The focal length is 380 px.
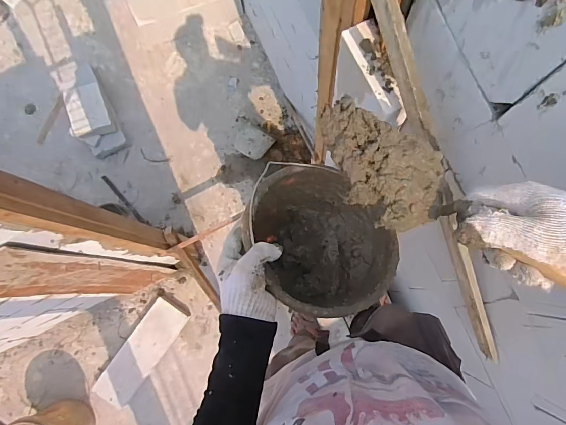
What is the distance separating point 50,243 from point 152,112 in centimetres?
134.4

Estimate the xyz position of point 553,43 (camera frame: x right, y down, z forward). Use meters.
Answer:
(0.307, -0.190, 0.416)

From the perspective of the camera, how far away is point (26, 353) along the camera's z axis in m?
1.971

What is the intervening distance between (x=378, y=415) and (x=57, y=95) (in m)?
2.478

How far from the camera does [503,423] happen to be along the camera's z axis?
3.311ft

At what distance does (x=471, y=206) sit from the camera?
0.357 m

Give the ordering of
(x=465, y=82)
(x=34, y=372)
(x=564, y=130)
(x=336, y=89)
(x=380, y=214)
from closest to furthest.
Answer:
(x=380, y=214) → (x=564, y=130) → (x=465, y=82) → (x=336, y=89) → (x=34, y=372)

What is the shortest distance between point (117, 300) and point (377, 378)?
1.917m

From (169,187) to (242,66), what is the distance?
0.826m

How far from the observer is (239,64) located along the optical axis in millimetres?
2322

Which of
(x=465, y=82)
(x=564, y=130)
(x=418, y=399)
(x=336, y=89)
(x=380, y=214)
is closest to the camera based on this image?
(x=418, y=399)

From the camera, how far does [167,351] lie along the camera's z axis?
200.4cm

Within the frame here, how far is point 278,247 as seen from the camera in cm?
52.8

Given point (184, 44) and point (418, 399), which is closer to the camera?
point (418, 399)

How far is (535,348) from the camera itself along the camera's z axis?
74.4 centimetres

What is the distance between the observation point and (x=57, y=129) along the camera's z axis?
226.1 cm

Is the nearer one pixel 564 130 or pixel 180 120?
pixel 564 130

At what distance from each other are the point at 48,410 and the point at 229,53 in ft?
6.844

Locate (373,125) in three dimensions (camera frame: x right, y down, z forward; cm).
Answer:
(9.7, -8.9, 39.6)

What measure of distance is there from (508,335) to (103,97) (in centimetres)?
224.0

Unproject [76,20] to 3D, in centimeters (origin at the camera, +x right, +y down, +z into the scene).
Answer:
(-115.3, -107.3, 236.9)

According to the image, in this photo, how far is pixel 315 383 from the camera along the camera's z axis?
0.464m
